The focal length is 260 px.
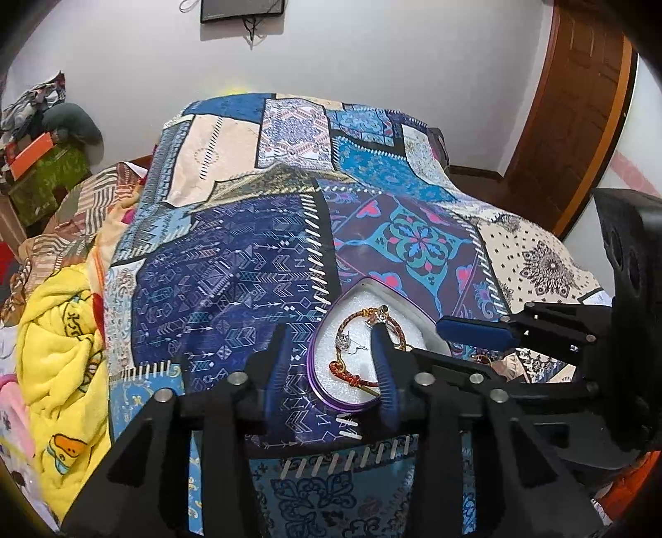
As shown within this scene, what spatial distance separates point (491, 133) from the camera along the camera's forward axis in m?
1.55

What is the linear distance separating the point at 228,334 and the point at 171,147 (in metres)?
0.46

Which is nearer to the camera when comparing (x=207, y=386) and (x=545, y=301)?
(x=207, y=386)

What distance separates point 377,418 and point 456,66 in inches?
72.60

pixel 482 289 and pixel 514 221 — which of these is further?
pixel 514 221

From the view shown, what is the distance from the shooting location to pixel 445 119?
142.2 centimetres

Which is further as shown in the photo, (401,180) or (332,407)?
(401,180)

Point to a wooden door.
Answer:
(579, 104)

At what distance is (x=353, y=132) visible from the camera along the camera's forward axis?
603mm

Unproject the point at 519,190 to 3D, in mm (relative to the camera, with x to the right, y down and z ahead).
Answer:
(1565, -633, 1635)

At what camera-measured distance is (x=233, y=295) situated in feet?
0.64

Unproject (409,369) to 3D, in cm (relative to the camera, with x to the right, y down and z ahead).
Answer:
(2.8, 3.8, 8.5)

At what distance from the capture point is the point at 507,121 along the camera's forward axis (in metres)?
1.46

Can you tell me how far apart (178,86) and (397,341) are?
1.49 metres

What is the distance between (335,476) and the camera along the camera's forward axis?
11.8cm

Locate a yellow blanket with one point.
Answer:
(58, 356)

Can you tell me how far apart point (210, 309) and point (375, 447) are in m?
0.16

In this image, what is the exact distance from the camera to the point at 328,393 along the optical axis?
5.29 inches

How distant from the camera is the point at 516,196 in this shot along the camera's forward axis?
5.479 feet
